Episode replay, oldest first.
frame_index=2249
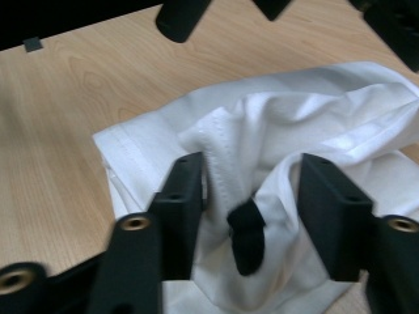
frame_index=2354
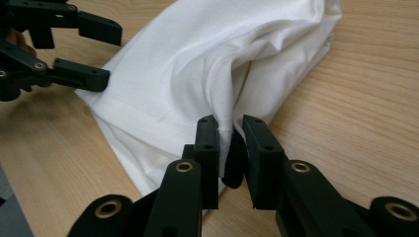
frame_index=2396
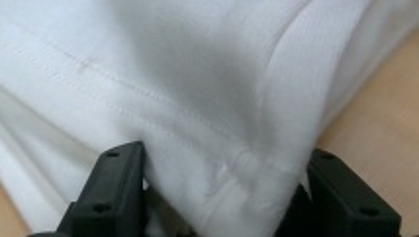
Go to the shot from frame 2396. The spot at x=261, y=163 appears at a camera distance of 8 cm.
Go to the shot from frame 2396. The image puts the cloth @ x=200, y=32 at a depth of 9 cm.
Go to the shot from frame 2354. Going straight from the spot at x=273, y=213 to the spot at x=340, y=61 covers 12 cm.
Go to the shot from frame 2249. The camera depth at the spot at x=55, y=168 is 22 cm.
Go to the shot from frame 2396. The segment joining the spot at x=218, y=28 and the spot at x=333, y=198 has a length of 4 cm.
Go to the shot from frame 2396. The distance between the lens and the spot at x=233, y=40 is 8 cm.
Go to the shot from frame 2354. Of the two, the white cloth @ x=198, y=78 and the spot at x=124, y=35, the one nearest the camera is the white cloth @ x=198, y=78.
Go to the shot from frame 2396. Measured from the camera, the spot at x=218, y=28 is 9 cm away.
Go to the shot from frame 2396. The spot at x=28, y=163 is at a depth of 11 cm.
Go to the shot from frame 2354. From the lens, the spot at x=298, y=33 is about 13 cm away.
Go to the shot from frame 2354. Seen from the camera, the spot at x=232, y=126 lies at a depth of 10 cm.
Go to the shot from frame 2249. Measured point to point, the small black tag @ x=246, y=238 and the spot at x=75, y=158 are 18 cm apart.
